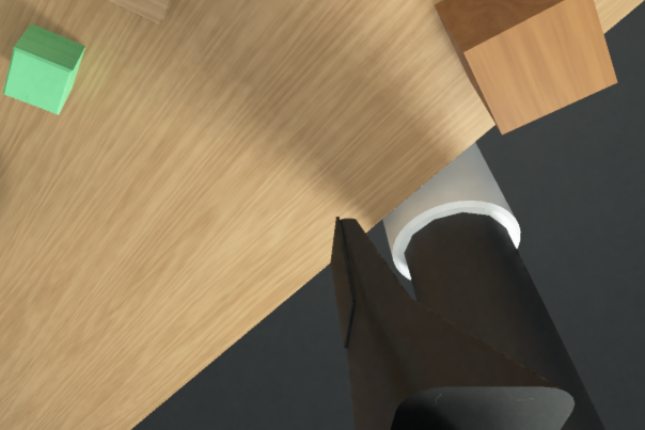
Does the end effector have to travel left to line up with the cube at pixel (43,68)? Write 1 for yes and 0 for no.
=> 1
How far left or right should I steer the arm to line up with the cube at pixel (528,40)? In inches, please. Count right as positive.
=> 6.4
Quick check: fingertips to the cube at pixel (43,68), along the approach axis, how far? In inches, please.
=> 7.2
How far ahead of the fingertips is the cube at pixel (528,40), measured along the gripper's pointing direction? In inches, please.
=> 6.1
